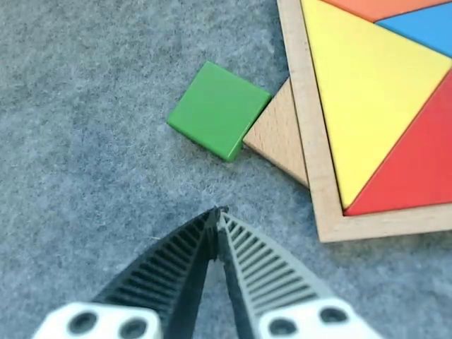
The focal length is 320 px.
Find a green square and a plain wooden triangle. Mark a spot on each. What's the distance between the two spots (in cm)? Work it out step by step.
Green square: at (220, 105), depth ≈ 14.1 cm
Plain wooden triangle: at (273, 135), depth ≈ 13.4 cm
Difference across the image ≈ 2.6 cm
Depth difference = 14.1 − 13.4 = 0.7 cm
Distance = √(difference across the image² + depth difference²) = √(2.6² + 0.7²) = 2.7 cm
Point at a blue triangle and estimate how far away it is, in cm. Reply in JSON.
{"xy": [427, 26], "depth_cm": 12.2}
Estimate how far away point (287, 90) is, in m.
0.135
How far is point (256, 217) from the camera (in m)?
0.138
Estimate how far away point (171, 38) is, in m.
0.167
